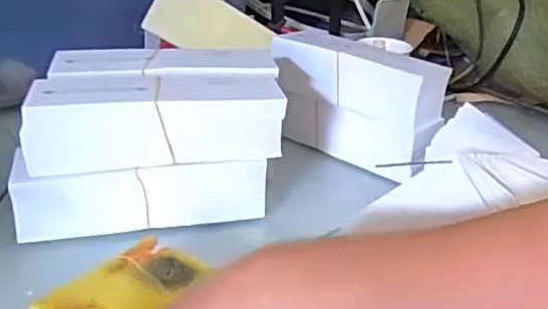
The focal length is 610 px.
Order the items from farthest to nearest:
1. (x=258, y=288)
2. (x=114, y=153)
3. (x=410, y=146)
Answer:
(x=410, y=146) > (x=114, y=153) > (x=258, y=288)

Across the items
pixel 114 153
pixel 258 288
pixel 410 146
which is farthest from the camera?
pixel 410 146

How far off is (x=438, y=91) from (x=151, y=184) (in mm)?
295

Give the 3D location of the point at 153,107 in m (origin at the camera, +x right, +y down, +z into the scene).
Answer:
(-0.093, -0.038, 0.501)

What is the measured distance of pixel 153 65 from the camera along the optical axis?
57.6 cm

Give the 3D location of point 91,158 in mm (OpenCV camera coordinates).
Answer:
(-142, 1, 512)

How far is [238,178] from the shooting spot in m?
0.55

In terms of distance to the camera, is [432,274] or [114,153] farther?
[114,153]

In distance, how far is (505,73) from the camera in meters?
0.83

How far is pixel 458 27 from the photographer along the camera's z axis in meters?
0.89

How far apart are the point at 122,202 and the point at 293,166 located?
0.19 metres

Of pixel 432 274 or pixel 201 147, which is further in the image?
pixel 201 147

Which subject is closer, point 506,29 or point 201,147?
point 201,147

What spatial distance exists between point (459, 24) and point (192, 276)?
619 millimetres

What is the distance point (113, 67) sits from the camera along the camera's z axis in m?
0.57

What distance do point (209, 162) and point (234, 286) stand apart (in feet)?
0.87

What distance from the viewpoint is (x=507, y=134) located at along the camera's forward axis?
59.6cm

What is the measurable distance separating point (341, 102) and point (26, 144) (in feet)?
1.02

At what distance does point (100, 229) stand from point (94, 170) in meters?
0.06

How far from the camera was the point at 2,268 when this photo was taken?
489 mm

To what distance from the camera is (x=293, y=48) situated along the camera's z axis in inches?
26.69

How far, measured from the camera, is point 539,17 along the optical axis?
77.1cm

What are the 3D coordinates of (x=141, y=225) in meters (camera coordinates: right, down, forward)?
(-0.110, 0.059, 0.549)
